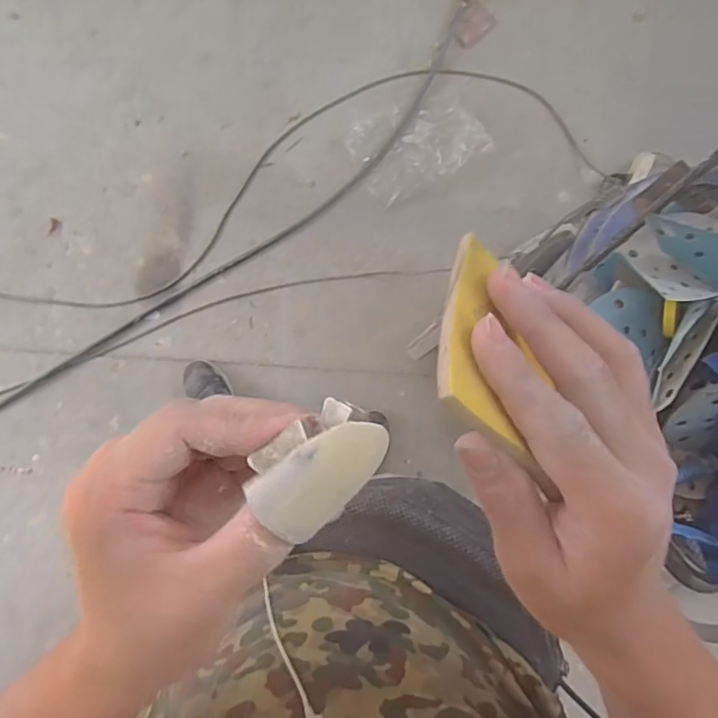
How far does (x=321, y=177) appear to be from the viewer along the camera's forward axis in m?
1.323

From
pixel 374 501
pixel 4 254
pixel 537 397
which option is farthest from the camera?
pixel 4 254

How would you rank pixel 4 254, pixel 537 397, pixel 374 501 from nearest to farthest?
pixel 537 397, pixel 374 501, pixel 4 254

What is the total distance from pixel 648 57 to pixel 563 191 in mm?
469

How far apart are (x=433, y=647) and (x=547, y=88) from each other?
1418mm

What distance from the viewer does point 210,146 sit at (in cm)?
132.0

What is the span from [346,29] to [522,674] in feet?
4.778

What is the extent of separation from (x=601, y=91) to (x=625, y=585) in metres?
1.512

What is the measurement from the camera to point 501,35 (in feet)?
4.467

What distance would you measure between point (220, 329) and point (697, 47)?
4.691 feet

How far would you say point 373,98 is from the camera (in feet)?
4.440

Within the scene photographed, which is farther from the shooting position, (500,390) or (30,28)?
(30,28)

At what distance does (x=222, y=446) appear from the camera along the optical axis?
0.619 feet

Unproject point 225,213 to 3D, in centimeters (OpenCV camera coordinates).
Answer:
(-32.0, -34.8, 131.2)

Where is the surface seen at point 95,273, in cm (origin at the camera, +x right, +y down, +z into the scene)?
(-63.0, -20.5, 130.8)

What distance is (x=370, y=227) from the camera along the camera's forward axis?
1.360 m

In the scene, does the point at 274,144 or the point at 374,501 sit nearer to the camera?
the point at 374,501

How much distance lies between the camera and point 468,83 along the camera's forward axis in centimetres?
135.3

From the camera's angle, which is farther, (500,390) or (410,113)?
(410,113)

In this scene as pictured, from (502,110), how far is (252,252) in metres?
0.716

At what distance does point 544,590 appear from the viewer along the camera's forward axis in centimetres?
21.1

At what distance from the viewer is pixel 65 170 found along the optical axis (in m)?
1.307

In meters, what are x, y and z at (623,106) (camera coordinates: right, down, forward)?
(0.681, -0.648, 1.407)
